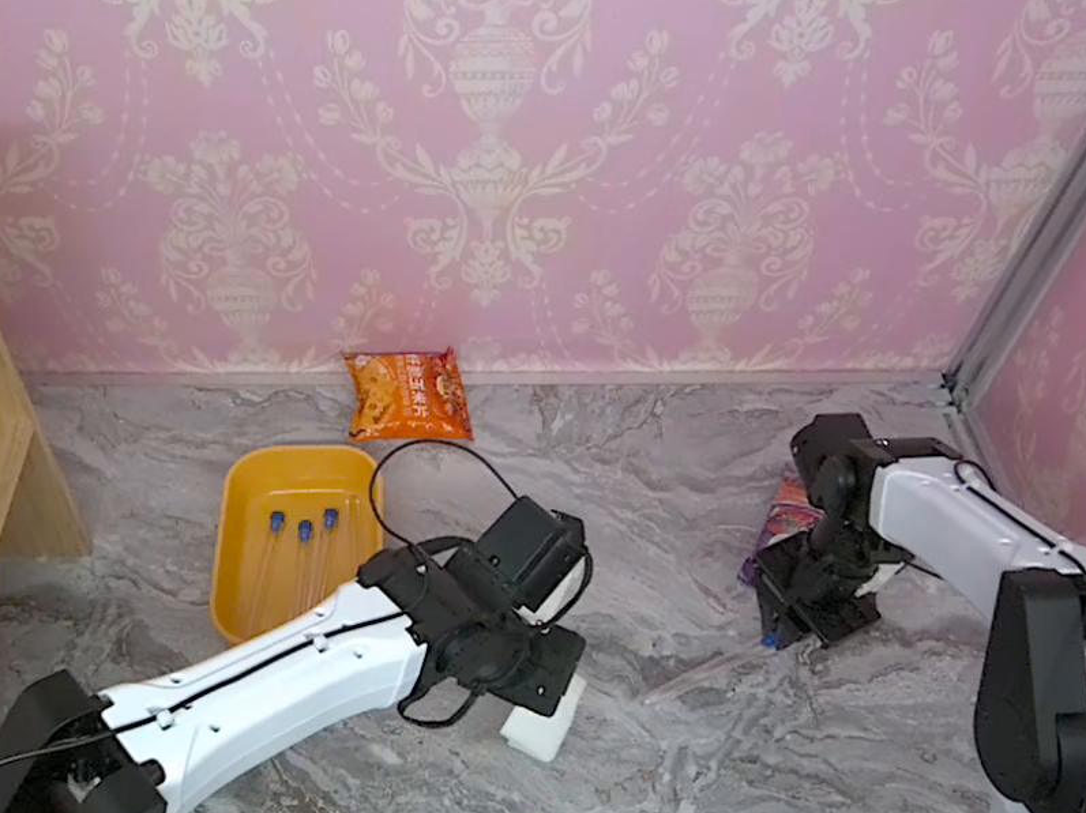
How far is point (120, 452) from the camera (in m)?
1.163
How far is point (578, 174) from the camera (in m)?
1.045
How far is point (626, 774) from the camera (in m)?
0.920
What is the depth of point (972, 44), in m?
0.936
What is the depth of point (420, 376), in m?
1.182
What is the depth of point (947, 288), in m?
1.162
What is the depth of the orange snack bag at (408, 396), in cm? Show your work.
True size ~ 13.9 cm
Edges: (349, 398), (466, 393)
Size in the image = sqrt((466 - 349)**2 + (398 - 393)**2) = 117 px
Focal length ~ 1010 px
Distance from the camera = focal length * true size / size in the image = 1010 * 13.9 / 117 = 120.0 cm
